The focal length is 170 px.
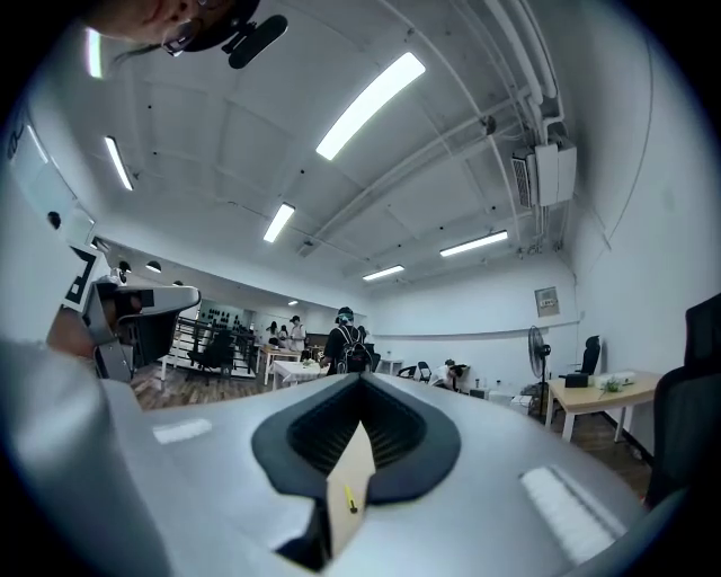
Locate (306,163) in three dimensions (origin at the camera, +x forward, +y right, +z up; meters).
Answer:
(2.283, -0.859, 1.968)

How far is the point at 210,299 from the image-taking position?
4.932 meters

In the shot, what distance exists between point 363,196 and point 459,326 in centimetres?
369.8

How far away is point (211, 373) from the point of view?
8.250 ft

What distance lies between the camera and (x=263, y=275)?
3.841 m

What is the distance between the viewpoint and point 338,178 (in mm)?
2534

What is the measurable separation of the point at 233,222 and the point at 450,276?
574.2 cm

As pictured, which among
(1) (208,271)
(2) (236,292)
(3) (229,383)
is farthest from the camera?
(2) (236,292)

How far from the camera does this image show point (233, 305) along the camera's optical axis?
5448 millimetres

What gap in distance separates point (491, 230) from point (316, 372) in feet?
13.458

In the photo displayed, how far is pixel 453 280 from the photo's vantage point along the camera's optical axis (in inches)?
166.17

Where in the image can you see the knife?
(350, 505)

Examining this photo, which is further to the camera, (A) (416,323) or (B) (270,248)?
(A) (416,323)

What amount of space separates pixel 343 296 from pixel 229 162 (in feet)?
14.809

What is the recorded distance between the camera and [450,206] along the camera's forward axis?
2.669m

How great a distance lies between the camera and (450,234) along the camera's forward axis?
334.0 cm

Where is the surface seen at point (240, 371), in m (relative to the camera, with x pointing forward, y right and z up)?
(3.314, -2.878, -1.999)

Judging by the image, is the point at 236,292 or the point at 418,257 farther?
the point at 236,292
